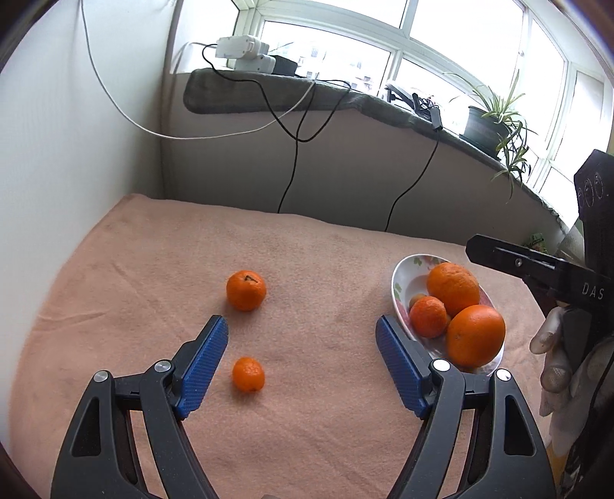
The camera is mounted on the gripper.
Can you tell me which is farther away, the surface at column 171, row 172 or the cloth seen at column 307, row 269? The surface at column 171, row 172.
does the camera sit more than 0.036 meters from the surface at column 207, row 367
(yes/no) Yes.
Depth of the surface at column 197, row 271 from the viewer? A rough figure will do. 0.23 meters.
Of the surface at column 244, row 438 and the surface at column 292, row 323, which sits deeper in the scene? The surface at column 292, row 323.
Between the surface at column 372, row 338 and the surface at column 468, row 110, what's closest to the camera? The surface at column 372, row 338.
Estimate how far the surface at column 207, row 367 lies from the cloth seen at column 307, row 269 in the physical scene. A rough figure will do. 0.19 meters.
In three-dimensional space, how far apart are the surface at column 468, row 110 and the surface at column 244, row 438? A rough figure will do. 0.83 meters.
Distance between the surface at column 292, row 323 and the surface at column 171, row 172 please
A rough figure will do. 0.41 meters.
